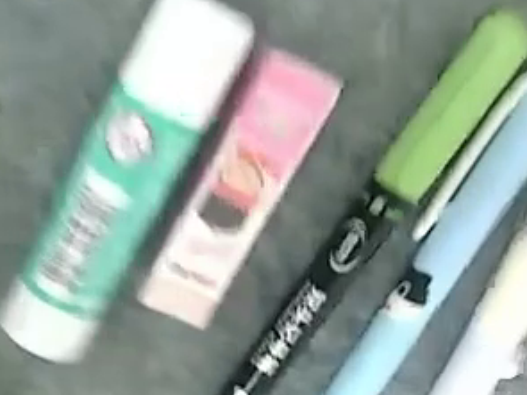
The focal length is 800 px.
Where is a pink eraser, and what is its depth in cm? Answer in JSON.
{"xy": [240, 188], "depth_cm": 16.5}
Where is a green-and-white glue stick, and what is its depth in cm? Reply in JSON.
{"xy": [113, 176], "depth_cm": 16.0}
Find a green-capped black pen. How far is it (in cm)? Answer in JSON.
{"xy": [349, 254], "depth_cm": 18.1}
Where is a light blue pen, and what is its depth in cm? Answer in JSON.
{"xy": [447, 263], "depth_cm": 18.3}
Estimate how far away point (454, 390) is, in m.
0.197
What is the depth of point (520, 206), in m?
0.186
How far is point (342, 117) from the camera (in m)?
0.176
